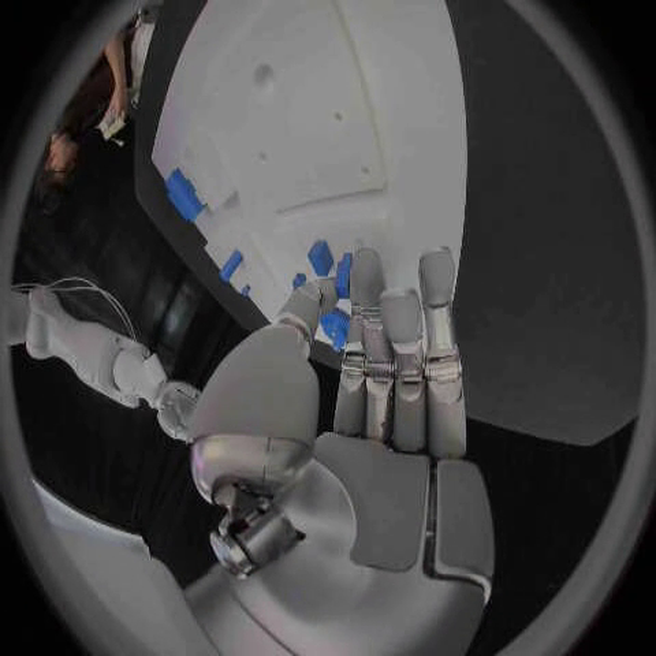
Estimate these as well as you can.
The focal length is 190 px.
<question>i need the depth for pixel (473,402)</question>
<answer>About 0.269 metres.</answer>
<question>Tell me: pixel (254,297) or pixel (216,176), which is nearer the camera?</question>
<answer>That's pixel (216,176).</answer>
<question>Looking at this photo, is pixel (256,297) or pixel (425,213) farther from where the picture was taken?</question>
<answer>Pixel (256,297) sits farther back.</answer>
